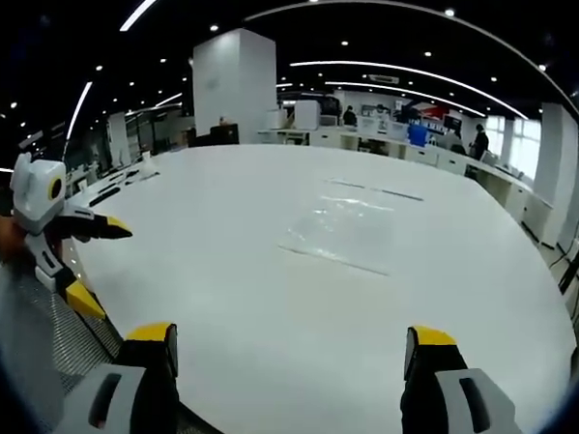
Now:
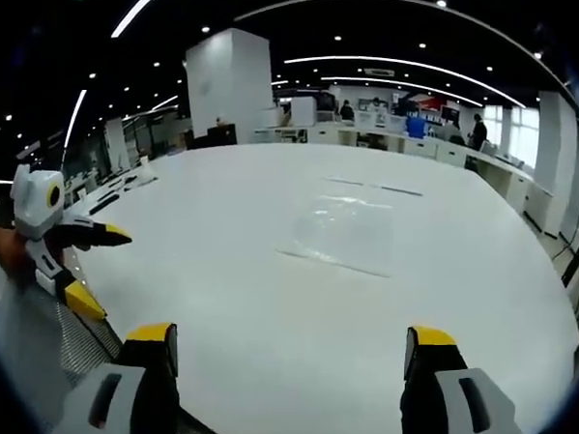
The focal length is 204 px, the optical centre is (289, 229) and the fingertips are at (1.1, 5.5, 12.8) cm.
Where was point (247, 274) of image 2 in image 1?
[249, 269]
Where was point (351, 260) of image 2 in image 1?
[352, 258]
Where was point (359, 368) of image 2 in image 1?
[361, 365]
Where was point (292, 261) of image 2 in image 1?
[294, 258]
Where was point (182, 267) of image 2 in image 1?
[183, 261]
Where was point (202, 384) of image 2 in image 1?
[202, 381]
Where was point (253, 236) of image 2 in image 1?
[255, 232]
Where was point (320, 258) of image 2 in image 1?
[323, 255]
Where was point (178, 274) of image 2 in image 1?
[179, 268]
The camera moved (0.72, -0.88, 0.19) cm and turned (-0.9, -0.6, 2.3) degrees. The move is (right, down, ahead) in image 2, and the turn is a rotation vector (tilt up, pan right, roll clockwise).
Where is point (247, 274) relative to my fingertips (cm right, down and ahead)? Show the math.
In image 1: (249, 269)
Lens distortion: small
Without the rotation = (249, 269) rotated by (0.9, 0.6, -2.3) degrees = (253, 267)
Shift in y = 267 - 274 = -7 px, too small to triangulate
Depth by eye ~ 26.3 cm
Right of the camera ~ -5.6 cm
Down from the camera ~ 5.9 cm
From the fingertips = (right, down, depth) - fingertips = (-5.6, 5.9, 26.3) - (1.1, 5.5, 12.8) = (-6.7, 0.4, 13.5) cm
Between the fingers? no
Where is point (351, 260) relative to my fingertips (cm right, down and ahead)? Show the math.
In image 1: (352, 258)
Lens distortion: small
Without the rotation = (352, 258) rotated by (0.9, 0.6, -2.3) degrees = (355, 252)
Shift in y = 252 - 260 = -8 px, too small to triangulate
Depth by eye ~ 27.4 cm
Right of the camera ~ 8.5 cm
Down from the camera ~ 4.3 cm
From the fingertips = (right, down, depth) - fingertips = (8.5, 4.3, 27.4) - (1.1, 5.5, 12.8) = (7.4, -1.2, 14.6) cm
Between the fingers? no
